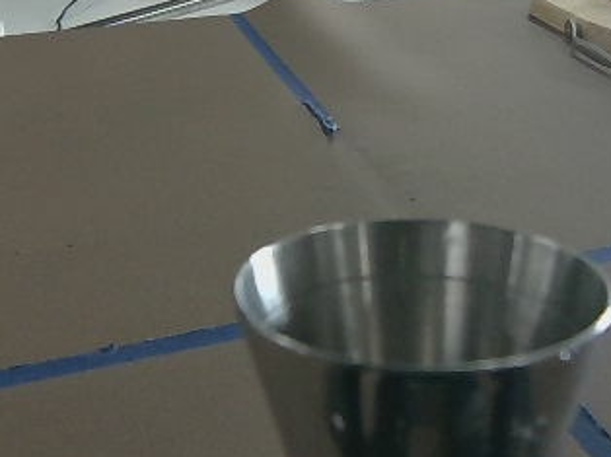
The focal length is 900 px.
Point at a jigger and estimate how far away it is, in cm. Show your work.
Pixel: (409, 424)
Edge pixels: (267, 395), (576, 395)
Size in the image = 576 - 267 = 309 px
Actual size ≈ 5.7 cm
Depth = focal length · actual size / size in the image = 900 · 5.7 / 309 = 16.6 cm
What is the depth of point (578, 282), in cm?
19.4
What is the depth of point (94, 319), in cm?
33.5
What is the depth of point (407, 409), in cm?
15.4
